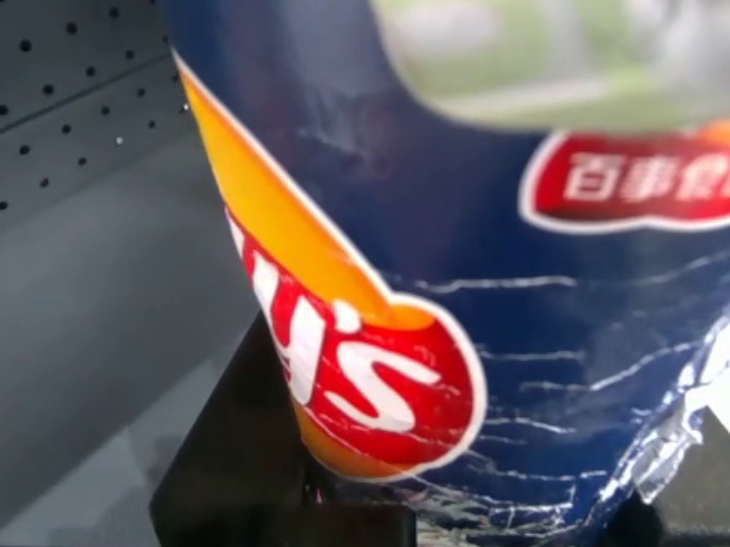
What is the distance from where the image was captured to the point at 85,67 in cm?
29.7

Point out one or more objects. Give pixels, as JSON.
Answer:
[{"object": "can", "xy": [527, 303]}]

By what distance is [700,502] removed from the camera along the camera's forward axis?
0.066m

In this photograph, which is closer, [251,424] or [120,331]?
[251,424]

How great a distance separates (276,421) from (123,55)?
296 millimetres

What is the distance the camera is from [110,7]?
0.290 meters

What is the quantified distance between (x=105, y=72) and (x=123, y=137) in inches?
1.61

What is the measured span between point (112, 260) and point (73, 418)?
0.089m

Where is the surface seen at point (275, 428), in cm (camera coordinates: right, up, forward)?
(-1.3, -2.2, 7.8)

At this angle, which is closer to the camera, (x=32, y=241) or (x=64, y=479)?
(x=64, y=479)

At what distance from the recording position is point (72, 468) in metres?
0.224

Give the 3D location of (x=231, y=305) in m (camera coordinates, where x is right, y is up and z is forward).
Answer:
(-0.067, -0.016, 0.278)

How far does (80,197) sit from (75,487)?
0.593 feet

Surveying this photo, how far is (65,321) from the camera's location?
0.881ft

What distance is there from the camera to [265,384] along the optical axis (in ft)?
0.278

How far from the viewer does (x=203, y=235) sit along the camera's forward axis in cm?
30.6

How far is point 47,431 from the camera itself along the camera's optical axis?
234 mm

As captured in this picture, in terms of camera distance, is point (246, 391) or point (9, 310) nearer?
point (246, 391)
